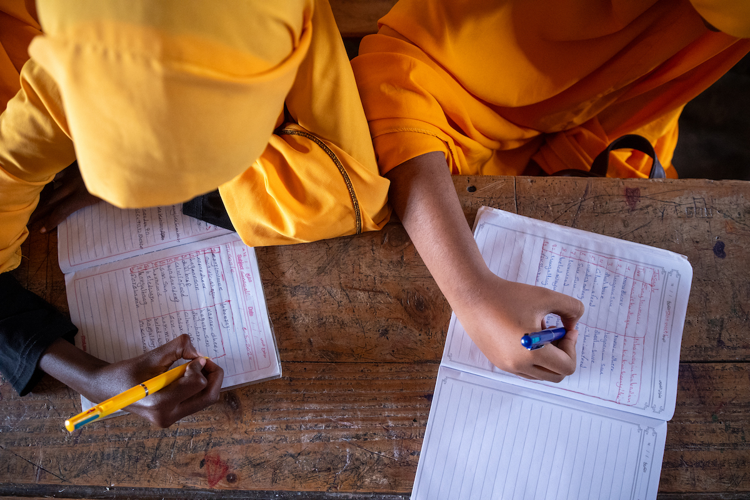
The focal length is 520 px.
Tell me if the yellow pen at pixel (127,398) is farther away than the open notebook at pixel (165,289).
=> No
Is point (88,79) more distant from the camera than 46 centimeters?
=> No
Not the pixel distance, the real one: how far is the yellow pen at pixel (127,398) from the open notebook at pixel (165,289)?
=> Roughly 11.8 centimeters.
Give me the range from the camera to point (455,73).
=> Roughly 48.2 centimeters.
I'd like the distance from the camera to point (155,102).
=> Around 25.7 centimeters.
